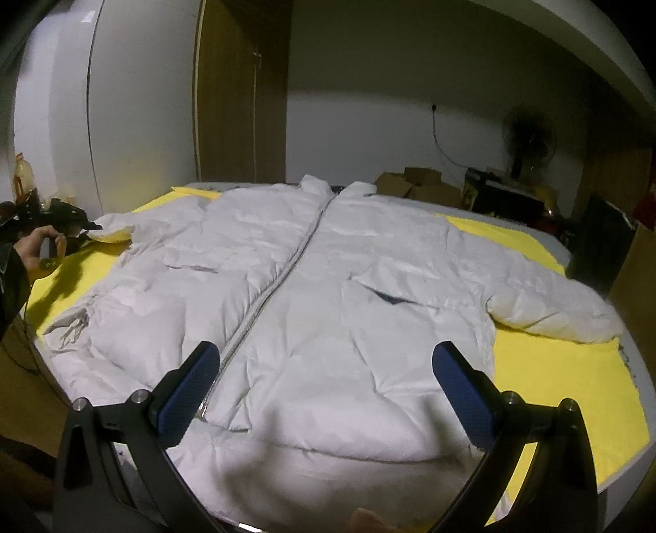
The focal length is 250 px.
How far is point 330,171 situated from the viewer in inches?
73.97

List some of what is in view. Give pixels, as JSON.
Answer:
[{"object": "yellow cloth", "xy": [545, 369]}]

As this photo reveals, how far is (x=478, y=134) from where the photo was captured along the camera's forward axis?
140.9cm

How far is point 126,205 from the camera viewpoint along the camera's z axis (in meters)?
0.598

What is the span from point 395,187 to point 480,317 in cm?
124.8

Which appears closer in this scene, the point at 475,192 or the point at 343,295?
the point at 343,295

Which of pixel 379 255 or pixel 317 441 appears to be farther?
pixel 379 255

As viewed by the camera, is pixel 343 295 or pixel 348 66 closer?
pixel 343 295

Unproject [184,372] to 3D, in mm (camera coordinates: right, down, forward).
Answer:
(-52, 37, 77)

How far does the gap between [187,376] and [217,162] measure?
1.223 meters

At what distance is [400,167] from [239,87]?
1263mm

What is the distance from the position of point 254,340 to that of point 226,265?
15.7 centimetres

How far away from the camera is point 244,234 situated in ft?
1.421

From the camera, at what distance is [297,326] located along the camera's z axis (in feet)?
0.788

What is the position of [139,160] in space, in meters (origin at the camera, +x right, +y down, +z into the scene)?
(-0.606, -0.366, 0.600)

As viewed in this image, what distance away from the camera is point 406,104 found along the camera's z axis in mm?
1454

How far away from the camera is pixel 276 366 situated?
7.99 inches

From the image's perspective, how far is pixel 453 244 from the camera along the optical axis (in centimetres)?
42.8
